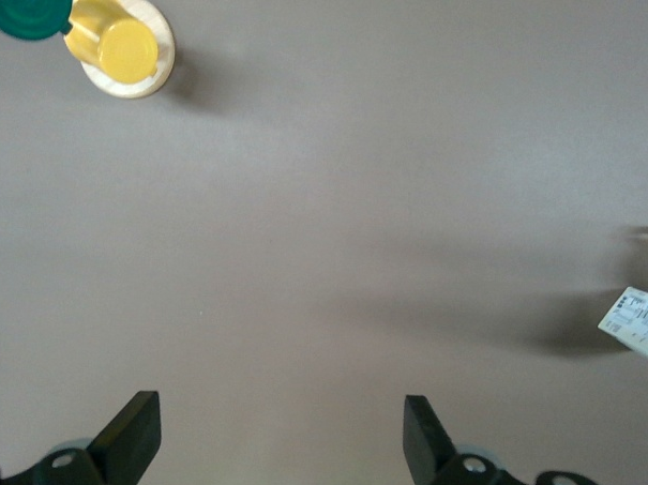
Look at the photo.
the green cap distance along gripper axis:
16 centimeters
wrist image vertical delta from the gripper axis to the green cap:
23 centimeters up
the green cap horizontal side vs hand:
left
